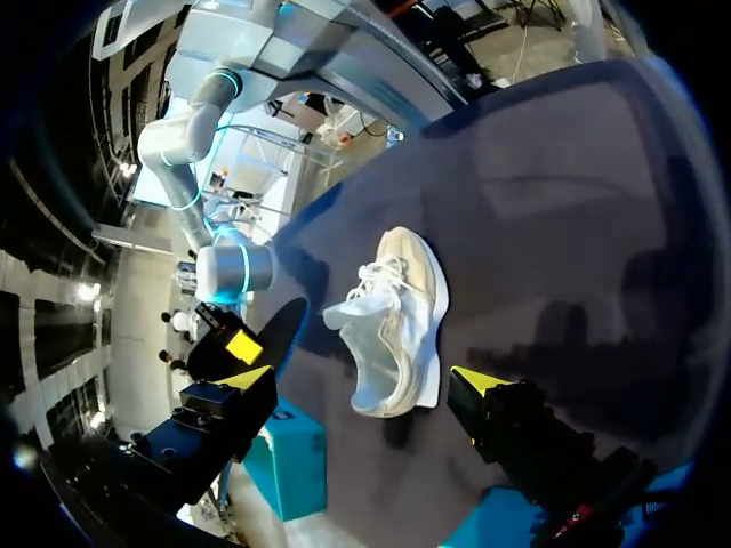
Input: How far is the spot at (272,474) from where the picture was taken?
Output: 0.57 meters
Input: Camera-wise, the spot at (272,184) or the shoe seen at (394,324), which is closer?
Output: The shoe seen at (394,324)
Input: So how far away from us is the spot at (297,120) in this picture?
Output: 2.49 meters
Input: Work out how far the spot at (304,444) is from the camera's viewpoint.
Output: 0.45 meters
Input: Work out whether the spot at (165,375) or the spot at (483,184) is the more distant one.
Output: The spot at (165,375)
